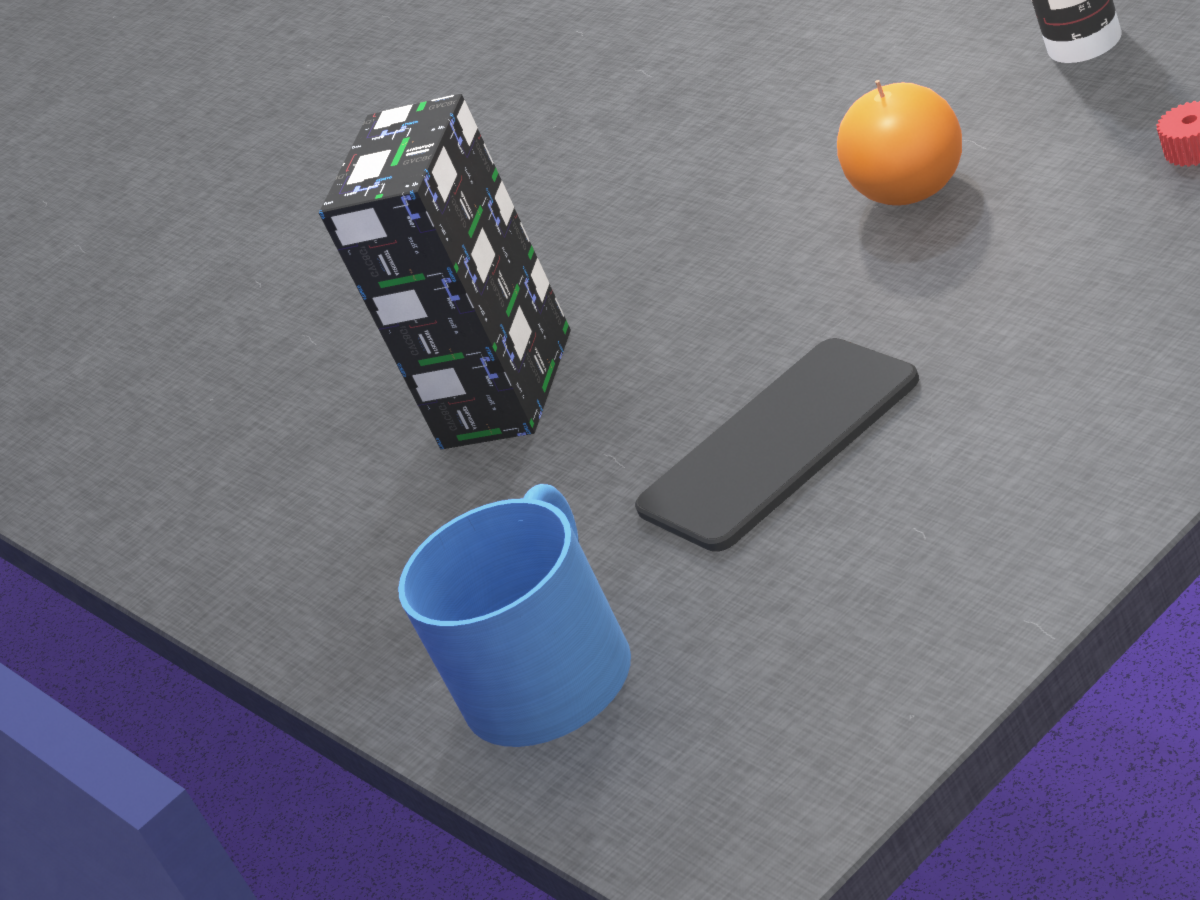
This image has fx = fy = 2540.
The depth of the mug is 3.8 feet.
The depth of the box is 4.4 feet.
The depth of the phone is 4.3 feet.
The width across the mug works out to 0.3 feet.
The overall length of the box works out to 0.6 feet.
